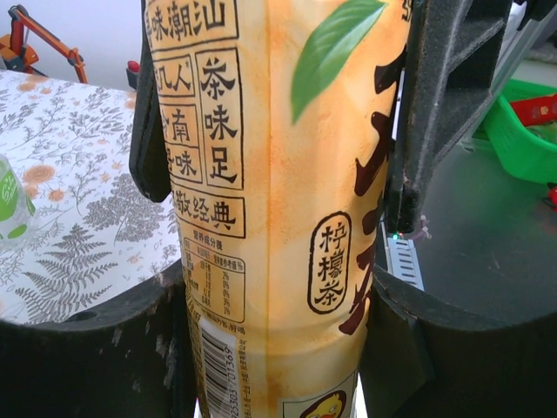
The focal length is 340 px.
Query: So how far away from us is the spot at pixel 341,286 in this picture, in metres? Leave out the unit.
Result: 0.078
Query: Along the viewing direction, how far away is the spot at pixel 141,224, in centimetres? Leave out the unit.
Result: 45.7
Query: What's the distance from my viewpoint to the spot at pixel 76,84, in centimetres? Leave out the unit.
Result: 66.5
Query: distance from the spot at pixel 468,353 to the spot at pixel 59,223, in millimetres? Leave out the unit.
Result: 496
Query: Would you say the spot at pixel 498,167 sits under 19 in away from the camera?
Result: no
